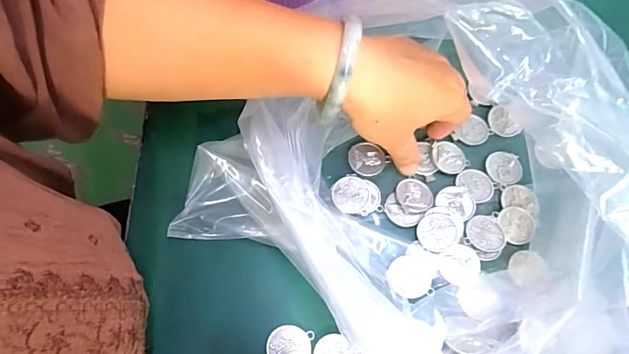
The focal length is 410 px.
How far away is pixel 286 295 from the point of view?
0.290m

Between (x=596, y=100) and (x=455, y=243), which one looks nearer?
(x=596, y=100)

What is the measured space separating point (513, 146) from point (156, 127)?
293mm

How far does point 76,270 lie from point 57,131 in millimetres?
122

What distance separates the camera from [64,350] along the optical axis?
16.6 centimetres

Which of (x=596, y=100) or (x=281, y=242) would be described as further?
(x=281, y=242)

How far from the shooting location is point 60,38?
21.3 cm

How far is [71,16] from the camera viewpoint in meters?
0.211

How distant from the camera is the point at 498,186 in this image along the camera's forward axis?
1.102ft

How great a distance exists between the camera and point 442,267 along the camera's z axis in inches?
11.82

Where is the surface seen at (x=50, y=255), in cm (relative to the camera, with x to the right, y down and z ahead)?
(-11.3, 3.3, 17.0)

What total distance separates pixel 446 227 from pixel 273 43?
0.589 feet

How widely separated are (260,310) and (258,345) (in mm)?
23

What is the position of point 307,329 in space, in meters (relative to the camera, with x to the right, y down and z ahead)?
(-0.005, 0.104, 0.278)

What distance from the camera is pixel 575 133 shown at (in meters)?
0.207

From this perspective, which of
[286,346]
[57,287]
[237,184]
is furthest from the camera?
[237,184]

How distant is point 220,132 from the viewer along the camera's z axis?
326mm

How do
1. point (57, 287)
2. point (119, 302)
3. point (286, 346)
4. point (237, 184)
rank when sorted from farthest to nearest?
1. point (237, 184)
2. point (286, 346)
3. point (119, 302)
4. point (57, 287)

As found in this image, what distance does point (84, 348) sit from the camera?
17.3 cm

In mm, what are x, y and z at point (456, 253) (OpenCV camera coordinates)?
(103, 56, 305)

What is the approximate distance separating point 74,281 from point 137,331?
4.9cm

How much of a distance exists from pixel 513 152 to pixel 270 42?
0.227 metres

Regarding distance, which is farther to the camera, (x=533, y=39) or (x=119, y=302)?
(x=533, y=39)
